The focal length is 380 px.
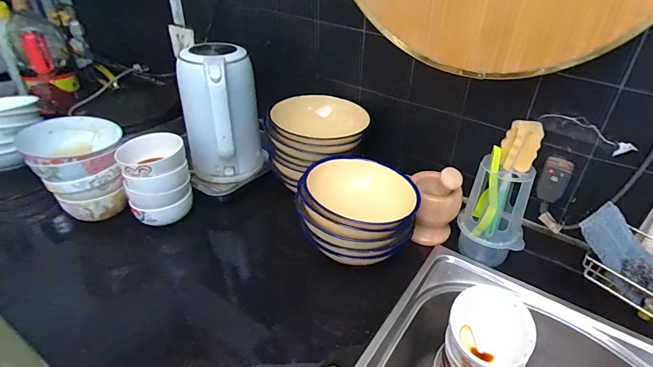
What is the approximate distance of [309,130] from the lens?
72.3 centimetres

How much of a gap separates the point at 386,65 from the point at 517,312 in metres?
0.483

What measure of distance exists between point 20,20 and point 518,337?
1.308 m

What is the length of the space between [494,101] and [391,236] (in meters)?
0.303

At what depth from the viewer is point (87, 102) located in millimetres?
1036

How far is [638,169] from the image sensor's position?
0.525m

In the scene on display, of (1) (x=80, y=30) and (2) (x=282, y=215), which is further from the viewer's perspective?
(1) (x=80, y=30)

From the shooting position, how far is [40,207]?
94.5cm

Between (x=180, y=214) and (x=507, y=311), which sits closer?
(x=507, y=311)

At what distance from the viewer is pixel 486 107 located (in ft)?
2.122

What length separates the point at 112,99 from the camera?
1.095 metres

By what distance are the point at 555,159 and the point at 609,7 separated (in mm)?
248

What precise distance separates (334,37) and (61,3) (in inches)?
35.22

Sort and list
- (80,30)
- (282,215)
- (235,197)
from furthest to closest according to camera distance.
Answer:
(80,30)
(282,215)
(235,197)

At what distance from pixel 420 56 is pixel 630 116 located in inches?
12.70

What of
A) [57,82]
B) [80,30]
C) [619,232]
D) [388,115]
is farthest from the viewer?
[80,30]

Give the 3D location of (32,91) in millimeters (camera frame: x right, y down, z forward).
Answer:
(-705, -225, 1001)

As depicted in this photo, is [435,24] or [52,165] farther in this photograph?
[52,165]

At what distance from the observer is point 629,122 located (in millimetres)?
512

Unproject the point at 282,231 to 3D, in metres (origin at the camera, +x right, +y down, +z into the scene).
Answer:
(-0.101, 0.117, 0.947)

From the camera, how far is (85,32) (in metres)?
1.220

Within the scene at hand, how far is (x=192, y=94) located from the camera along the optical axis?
782 mm

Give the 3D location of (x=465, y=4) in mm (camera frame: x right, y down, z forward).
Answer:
(178, -228, 460)
